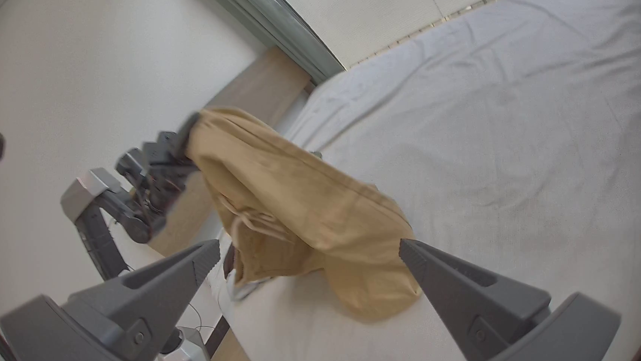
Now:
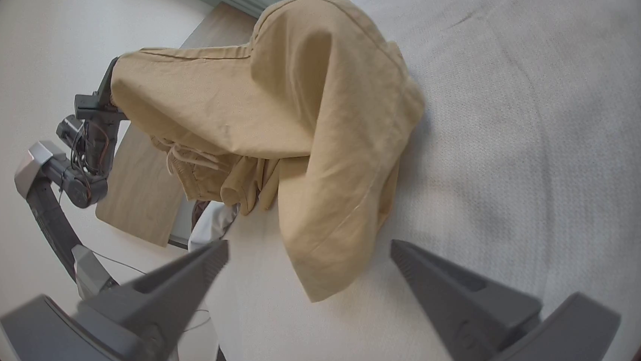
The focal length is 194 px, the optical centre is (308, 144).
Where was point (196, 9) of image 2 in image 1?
[251, 46]
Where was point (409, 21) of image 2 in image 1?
[456, 183]
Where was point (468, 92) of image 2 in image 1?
[473, 251]
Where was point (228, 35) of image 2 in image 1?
[276, 80]
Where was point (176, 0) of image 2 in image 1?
[233, 31]
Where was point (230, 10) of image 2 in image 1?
[281, 56]
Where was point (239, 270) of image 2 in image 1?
[296, 315]
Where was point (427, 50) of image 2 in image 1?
[461, 215]
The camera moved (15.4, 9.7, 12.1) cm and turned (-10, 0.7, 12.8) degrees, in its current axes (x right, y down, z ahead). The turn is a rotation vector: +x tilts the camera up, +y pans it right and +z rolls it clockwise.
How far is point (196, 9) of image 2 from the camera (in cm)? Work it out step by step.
In image 1: (251, 46)
Lens distortion: too large to triangulate
Depth ≈ 107.2 cm
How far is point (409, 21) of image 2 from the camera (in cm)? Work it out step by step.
In image 1: (456, 183)
Lens distortion: too large to triangulate
Depth ≈ 18.3 cm
